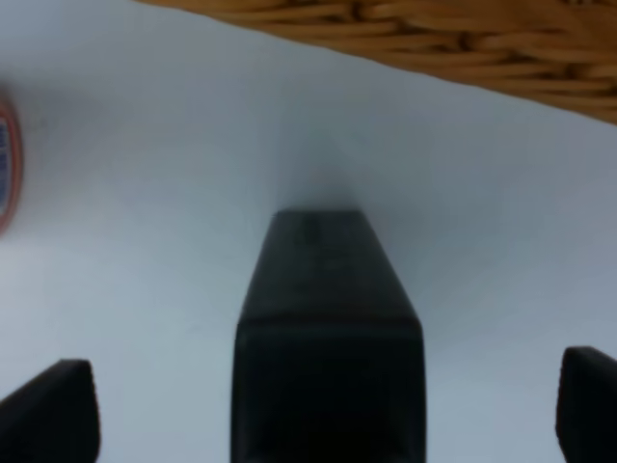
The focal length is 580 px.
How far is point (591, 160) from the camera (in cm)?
21.2
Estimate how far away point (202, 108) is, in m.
0.20
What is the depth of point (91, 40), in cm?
18.9
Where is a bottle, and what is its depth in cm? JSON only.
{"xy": [323, 318], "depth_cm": 10.2}
